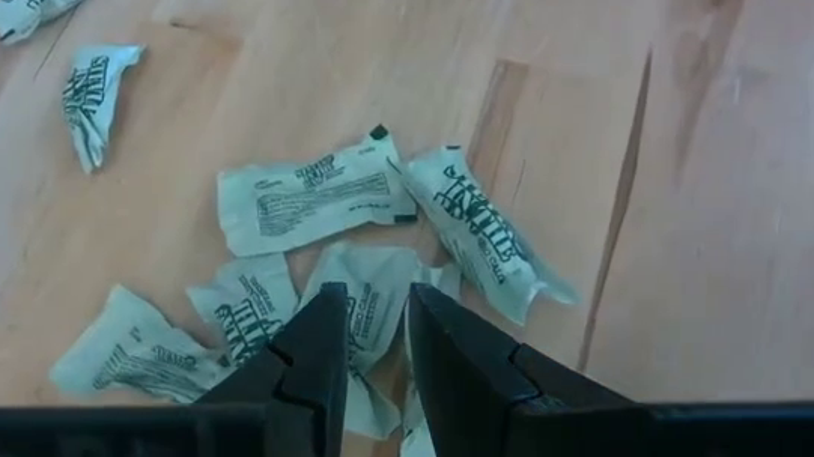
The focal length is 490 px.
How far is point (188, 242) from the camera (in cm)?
15.6
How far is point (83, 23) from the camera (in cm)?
19.2
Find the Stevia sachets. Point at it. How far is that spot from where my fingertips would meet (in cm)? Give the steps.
Where the fingertips would meet: pixel (388, 310), depth ≈ 10.9 cm
Stevia sachets: pixel (316, 200), depth ≈ 14.6 cm
Ahead = object depth - fingertip depth = 14.6 - 10.9 = 3.7 cm
Right of the fingertips ≈ -1.8 cm
Down from the fingertips ≈ -2.6 cm
Distance = √(ahead² + right² + down²) = √(3.7² + (-1.8)² + (-2.6)²) = 4.9 cm
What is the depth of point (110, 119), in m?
0.168
